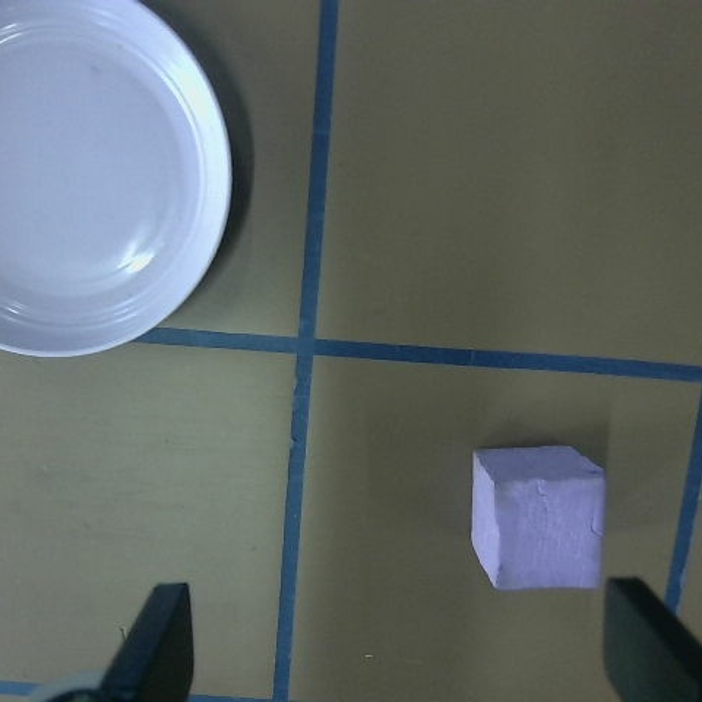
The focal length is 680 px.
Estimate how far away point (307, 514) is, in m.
0.413
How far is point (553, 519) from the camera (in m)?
0.349
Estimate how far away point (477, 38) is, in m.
0.366
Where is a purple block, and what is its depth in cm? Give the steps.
Location: (538, 497)
Opposite edges: (538, 448), (538, 587)
Size in the image = 587 - 448 = 139 px
Physical size ≈ 7.7 cm
Distance from the camera = focal length × physical size / size in the image = 680 × 7.7 / 139 = 37.7 cm
